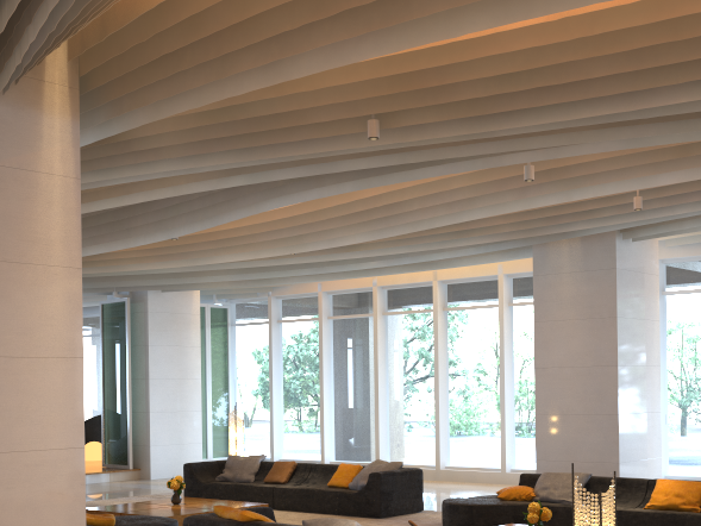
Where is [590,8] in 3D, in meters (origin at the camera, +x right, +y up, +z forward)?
(1.48, 1.54, 6.63)

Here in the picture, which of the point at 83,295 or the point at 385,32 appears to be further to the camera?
the point at 83,295

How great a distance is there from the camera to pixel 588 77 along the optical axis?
7143 millimetres

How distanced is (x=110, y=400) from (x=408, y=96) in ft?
45.3

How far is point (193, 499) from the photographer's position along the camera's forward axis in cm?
1356

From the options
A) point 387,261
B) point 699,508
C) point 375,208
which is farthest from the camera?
point 387,261

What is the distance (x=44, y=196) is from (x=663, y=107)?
169 inches

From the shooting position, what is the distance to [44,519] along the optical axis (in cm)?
706

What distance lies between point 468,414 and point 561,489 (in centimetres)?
652

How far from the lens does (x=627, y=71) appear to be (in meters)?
7.17

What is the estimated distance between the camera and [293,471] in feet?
48.4

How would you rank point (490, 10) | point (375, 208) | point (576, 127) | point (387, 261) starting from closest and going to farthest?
point (490, 10), point (576, 127), point (375, 208), point (387, 261)

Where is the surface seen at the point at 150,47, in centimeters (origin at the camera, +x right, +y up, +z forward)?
(-127, 137, 703)

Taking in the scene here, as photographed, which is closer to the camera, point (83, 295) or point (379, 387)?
point (379, 387)

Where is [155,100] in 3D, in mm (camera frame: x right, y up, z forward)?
(-1305, 1076, 7334)

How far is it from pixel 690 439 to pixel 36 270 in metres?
11.1

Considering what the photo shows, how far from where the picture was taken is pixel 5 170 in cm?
715

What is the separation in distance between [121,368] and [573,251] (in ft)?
31.5

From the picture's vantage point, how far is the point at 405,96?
7.89 m

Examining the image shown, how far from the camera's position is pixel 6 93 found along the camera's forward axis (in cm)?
723

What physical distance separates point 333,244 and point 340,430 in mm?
6818

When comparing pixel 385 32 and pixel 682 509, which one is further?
pixel 682 509

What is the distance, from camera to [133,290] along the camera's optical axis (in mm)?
19766
